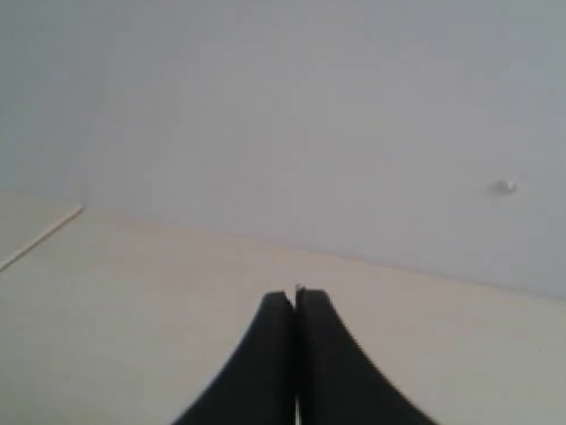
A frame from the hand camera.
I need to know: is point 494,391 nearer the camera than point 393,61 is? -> Yes.
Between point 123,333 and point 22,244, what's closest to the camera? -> Point 123,333.
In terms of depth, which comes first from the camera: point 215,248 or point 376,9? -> Point 376,9.
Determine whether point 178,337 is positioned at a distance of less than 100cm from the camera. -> Yes.
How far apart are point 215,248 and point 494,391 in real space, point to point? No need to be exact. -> 36cm.
